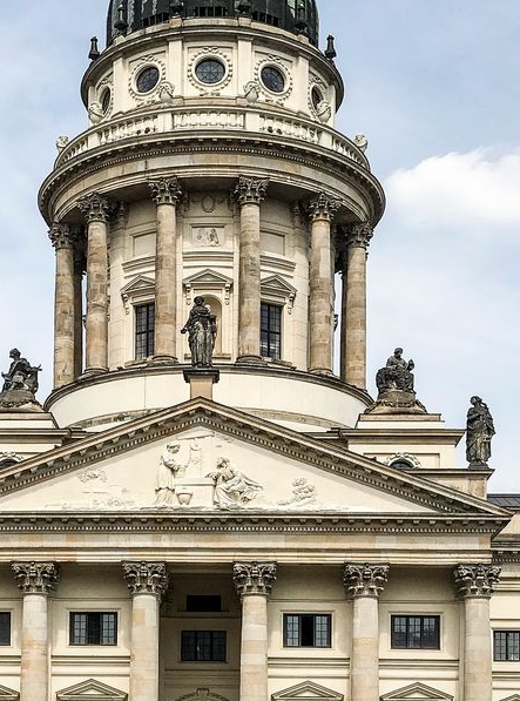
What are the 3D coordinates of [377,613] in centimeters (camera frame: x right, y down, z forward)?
(436, 976, 6133)

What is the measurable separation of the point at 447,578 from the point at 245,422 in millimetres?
9692

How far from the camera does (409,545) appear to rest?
61236 mm

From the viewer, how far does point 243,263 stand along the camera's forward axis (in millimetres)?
73271

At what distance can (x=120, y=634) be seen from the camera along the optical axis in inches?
2440

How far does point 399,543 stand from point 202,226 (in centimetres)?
2068

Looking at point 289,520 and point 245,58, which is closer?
point 289,520

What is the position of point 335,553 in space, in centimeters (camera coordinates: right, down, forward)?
(277, 750, 6099)

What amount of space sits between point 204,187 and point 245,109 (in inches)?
156

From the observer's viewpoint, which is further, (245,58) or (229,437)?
(245,58)

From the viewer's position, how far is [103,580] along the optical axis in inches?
2459

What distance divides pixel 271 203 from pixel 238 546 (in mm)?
20782

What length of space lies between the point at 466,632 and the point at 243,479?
32.8 ft

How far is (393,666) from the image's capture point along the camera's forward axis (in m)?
62.0

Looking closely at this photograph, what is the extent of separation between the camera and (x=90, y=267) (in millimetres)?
75699

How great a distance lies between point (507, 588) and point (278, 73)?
1038 inches

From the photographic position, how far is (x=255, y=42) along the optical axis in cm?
7734

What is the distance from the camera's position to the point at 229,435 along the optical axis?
61.8m

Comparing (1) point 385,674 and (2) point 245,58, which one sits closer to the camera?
(1) point 385,674

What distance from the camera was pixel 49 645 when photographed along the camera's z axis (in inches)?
2423

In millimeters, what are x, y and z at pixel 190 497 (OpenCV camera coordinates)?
(-2572, 5449, 61320)
